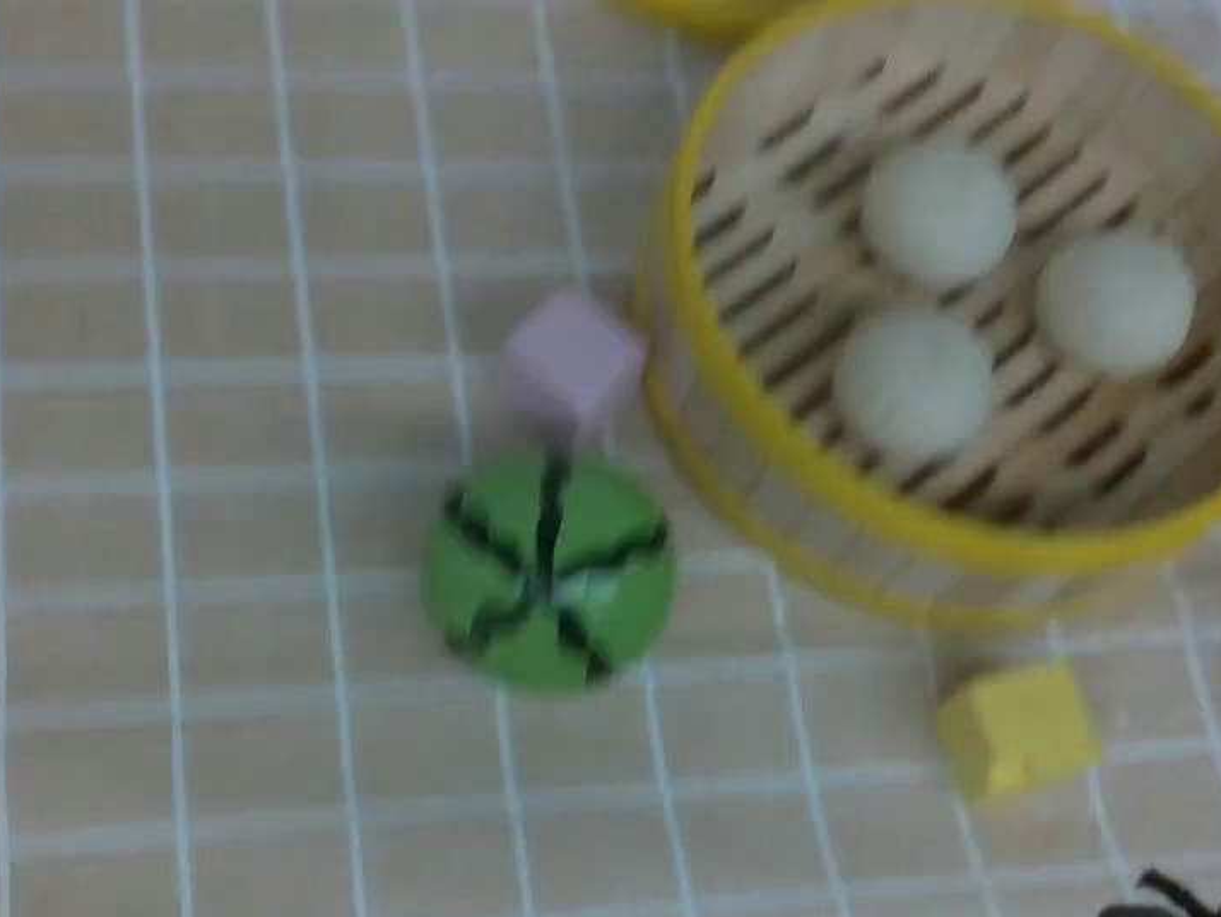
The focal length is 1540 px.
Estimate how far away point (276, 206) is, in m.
0.548
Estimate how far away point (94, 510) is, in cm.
49.4
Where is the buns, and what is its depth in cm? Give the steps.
Pixel: (936, 209)
Edge pixels: (874, 245), (1008, 178)
Size in the image = √((1008 - 874)² + (245 - 178)²) = 150 px
Physical size ≈ 5.1 cm
Distance from the camera = focal length × physical size / size in the image = 1540 × 5.1 / 150 = 52.4 cm
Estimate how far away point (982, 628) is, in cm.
53.1
